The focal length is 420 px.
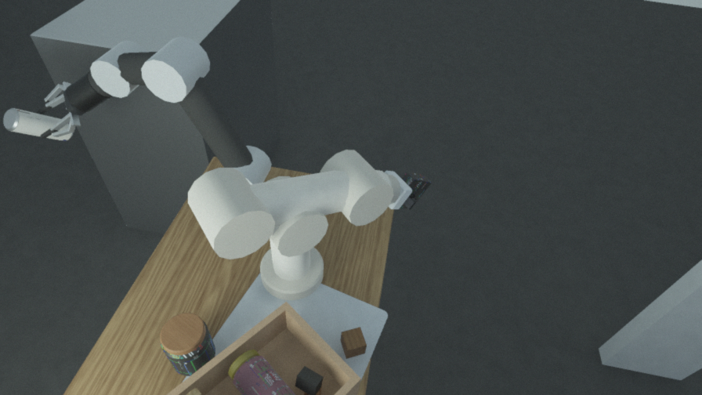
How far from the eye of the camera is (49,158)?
2051mm

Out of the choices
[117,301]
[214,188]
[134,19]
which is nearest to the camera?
[214,188]

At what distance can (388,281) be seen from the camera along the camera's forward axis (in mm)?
1699

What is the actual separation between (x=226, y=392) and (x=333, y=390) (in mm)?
192

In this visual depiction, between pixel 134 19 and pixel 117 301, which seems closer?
pixel 134 19

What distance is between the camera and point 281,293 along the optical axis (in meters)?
0.870

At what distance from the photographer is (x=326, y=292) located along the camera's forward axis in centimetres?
90.9

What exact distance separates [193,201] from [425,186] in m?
0.537

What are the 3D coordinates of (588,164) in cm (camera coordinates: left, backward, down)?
(-129.0, -229.0, -17.7)

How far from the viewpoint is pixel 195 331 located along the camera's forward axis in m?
0.724

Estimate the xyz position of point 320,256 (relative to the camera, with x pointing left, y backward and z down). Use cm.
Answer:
(6.8, -93.0, 13.1)

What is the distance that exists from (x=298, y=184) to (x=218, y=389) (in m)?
0.396

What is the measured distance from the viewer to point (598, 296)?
1716 millimetres

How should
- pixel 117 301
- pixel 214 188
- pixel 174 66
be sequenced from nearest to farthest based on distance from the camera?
pixel 214 188
pixel 174 66
pixel 117 301

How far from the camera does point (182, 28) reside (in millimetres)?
1257

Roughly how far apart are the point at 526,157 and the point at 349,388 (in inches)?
76.38

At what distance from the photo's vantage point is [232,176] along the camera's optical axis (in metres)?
0.690

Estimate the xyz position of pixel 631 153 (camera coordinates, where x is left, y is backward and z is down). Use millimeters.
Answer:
(-1594, -2387, -251)

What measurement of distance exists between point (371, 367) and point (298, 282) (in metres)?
0.730

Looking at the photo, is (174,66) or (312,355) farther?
(312,355)

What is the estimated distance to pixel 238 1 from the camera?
4.667 feet

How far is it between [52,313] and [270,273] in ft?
3.694
